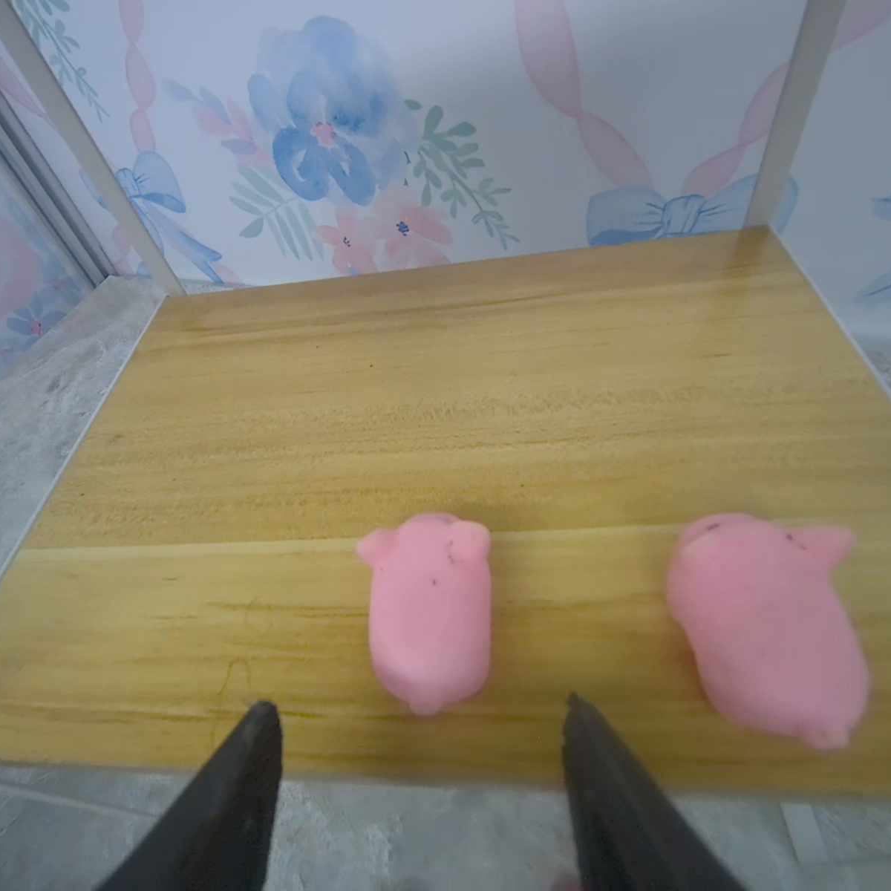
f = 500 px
What's the depth of the tiny pale-pink plastic pig @ column 753, row 601 in this frame? No need to be exact. -> about 10 cm
Would the pink pig @ column 431, row 589 go between two walls 5 cm apart? -> yes
